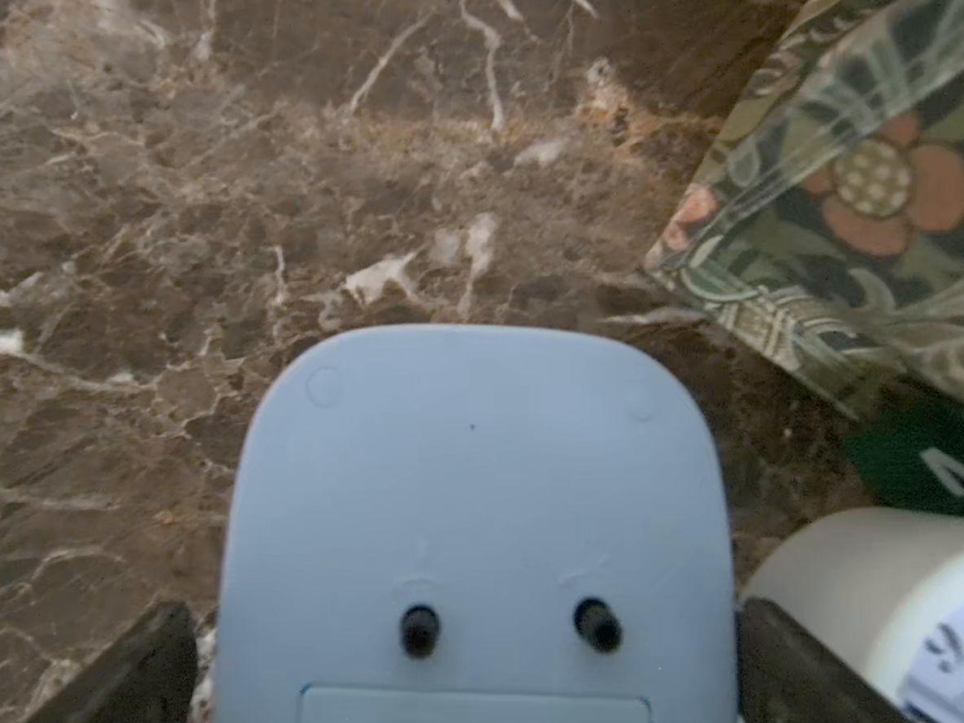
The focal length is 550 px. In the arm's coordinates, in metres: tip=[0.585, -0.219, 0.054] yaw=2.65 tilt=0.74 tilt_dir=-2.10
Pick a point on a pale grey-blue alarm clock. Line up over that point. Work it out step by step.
Pale grey-blue alarm clock: pixel (473, 478)
Spot straight below the gripper: (462, 633)
Error right in the picture ~ 0.002 m
Error up in the picture ~ 0.024 m
Picture right, in the arm's axes = (cos(yaw), sin(yaw)) = (cos(2.65), sin(2.65)) = (-0.882, 0.472)
Picture up, in the arm's axes = (-sin(yaw), cos(yaw)) = (-0.472, -0.882)
Move = error right * picture right + error up * picture up = 0.002 * (-0.882, 0.472) + 0.024 * (-0.472, -0.882) = (-0.013, -0.020) m
New position = tip + move = (0.585, -0.219) + (-0.013, -0.020) = (0.572, -0.239) m
Length of the move = sqrt((-0.013)**2 + (-0.020)**2) = 0.024 m
Lined up to begin with (within 0.02 m)? 0.024 >= 0.02, so no
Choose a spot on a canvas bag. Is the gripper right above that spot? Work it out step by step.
Canvas bag: pixel (956, 175)
Spot straight below the gripper: (462, 633)
Error right in the picture ~ 0.070 m
Error up in the picture ~ 0.062 m
Picture right, in the arm's axes = (cos(yaw), sin(yaw)) = (cos(2.65), sin(2.65)) = (-0.882, 0.472)
Picture up, in the arm's axes = (-sin(yaw), cos(yaw)) = (-0.472, -0.882)
Move = error right * picture right + error up * picture up = 0.070 * (-0.882, 0.472) + 0.062 * (-0.472, -0.882) = (-0.091, -0.022) m
New position = tip + move = (0.585, -0.219) + (-0.091, -0.022) = (0.494, -0.241) m
Length of the move = sqrt((-0.091)**2 + (-0.022)**2) = 0.094 m
Lined up (within 0.02 m)? 0.094 >= 0.02, so no
